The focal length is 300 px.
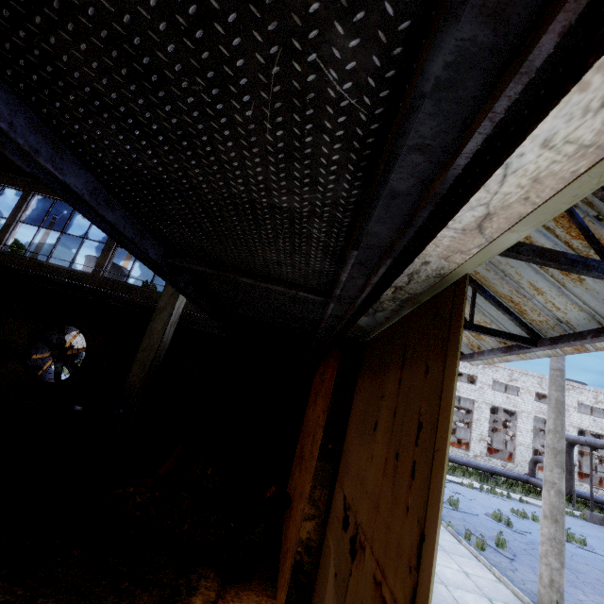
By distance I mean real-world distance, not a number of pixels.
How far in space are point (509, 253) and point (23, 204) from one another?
16264 mm

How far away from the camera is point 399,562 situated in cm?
166

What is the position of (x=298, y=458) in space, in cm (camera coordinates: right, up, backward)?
(-8, -396, -765)

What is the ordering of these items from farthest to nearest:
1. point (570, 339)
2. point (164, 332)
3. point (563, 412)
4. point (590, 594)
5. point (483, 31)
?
point (590, 594), point (563, 412), point (164, 332), point (570, 339), point (483, 31)

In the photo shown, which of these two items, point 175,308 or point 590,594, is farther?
point 590,594

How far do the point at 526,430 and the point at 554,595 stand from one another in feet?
99.6

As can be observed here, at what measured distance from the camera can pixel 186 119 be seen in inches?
52.6

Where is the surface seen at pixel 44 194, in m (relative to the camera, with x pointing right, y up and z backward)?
(-10.26, 4.27, -12.05)

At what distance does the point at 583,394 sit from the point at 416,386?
4298 centimetres

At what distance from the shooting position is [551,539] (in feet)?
24.0

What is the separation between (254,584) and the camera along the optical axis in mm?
4695

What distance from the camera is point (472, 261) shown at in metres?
1.61

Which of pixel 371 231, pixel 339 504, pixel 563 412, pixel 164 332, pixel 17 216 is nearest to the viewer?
pixel 371 231

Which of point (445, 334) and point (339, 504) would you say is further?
point (339, 504)

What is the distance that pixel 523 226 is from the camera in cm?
125

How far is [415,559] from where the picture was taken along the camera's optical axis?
1501 mm

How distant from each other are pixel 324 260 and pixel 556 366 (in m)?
9.52

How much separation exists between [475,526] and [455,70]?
16507 mm

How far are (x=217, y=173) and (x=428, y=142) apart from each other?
3.63 ft

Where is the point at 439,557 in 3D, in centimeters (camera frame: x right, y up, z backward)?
(386, -717, -848)

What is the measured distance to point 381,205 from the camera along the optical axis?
1.38 meters

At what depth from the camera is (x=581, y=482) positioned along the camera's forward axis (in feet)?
98.0

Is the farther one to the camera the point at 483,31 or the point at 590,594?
the point at 590,594
